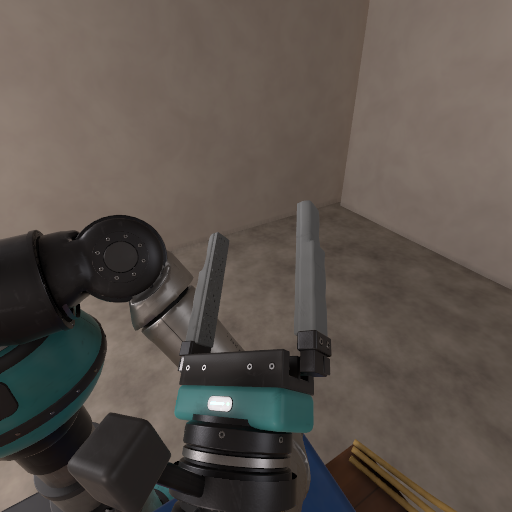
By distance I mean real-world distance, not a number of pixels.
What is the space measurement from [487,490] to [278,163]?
2539mm

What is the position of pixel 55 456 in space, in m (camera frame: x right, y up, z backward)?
(-0.295, -0.295, -0.430)

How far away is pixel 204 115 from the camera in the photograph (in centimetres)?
225.1

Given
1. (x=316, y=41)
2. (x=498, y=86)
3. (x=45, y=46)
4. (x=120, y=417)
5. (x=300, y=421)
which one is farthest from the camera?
(x=316, y=41)

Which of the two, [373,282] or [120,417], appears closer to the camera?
[120,417]

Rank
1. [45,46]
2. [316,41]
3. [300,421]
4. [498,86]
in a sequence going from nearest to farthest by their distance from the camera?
1. [300,421]
2. [45,46]
3. [498,86]
4. [316,41]

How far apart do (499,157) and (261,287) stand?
183.0 centimetres

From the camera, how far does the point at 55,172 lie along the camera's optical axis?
76.90 inches

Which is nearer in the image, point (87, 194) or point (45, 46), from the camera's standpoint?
point (45, 46)

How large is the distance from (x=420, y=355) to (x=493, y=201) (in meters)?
1.251

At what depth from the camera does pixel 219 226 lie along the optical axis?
2.802m

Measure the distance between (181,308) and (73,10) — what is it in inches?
84.38

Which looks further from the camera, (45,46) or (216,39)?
(216,39)

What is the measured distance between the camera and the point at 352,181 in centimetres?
312.1

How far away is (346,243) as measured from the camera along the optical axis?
269.5 centimetres

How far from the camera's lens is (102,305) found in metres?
2.088

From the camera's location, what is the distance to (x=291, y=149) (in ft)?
9.158

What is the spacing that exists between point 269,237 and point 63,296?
2552mm

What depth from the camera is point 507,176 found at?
1934 millimetres

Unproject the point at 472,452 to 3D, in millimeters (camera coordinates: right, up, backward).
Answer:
(931, -845, -1258)

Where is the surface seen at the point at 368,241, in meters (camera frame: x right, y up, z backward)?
(1.044, 0.135, -2.714)

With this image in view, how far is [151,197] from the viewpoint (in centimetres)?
234.9

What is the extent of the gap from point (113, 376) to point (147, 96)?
1.803 metres
